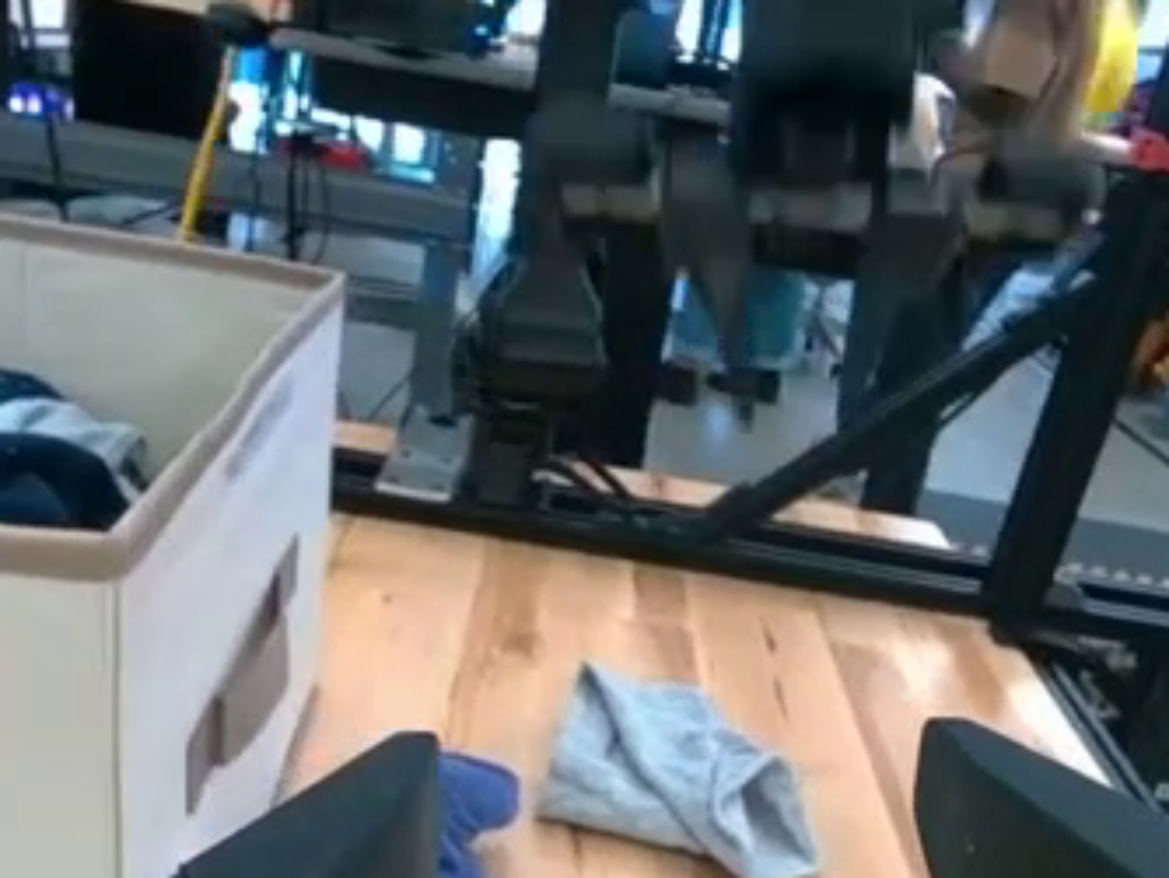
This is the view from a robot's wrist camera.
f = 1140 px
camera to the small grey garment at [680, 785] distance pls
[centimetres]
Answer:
51.5 cm.
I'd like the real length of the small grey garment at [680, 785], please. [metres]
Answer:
0.126 m.
